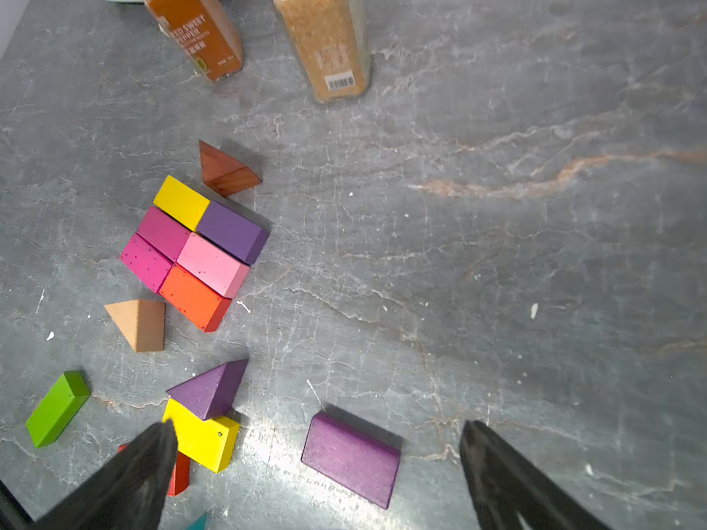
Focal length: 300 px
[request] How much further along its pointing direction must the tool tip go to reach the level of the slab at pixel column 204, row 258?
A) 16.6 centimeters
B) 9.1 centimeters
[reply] A
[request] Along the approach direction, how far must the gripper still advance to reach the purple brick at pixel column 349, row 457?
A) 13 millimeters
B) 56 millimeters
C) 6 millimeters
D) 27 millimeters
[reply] B
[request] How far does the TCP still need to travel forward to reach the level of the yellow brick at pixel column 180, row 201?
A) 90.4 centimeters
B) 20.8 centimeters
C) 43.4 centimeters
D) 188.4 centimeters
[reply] B
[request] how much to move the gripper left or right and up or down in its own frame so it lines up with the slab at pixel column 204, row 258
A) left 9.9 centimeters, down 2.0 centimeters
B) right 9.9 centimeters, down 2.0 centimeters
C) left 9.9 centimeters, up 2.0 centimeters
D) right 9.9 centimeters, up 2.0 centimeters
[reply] A
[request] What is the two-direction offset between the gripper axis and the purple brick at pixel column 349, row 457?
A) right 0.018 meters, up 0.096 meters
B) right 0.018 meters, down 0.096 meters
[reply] B
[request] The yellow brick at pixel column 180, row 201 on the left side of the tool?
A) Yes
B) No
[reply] A
